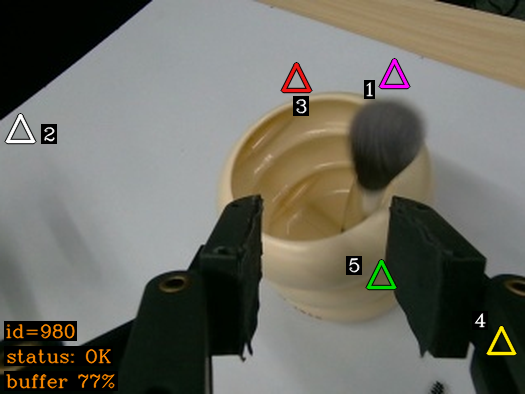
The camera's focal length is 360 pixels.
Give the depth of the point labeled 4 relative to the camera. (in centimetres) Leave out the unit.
6

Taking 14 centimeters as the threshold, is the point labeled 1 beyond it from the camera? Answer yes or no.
yes

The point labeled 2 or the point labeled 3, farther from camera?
point labeled 2

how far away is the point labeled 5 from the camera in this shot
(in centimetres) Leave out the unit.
16

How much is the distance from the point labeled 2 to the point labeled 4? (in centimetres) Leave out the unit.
55

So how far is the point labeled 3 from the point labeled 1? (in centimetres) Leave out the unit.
9

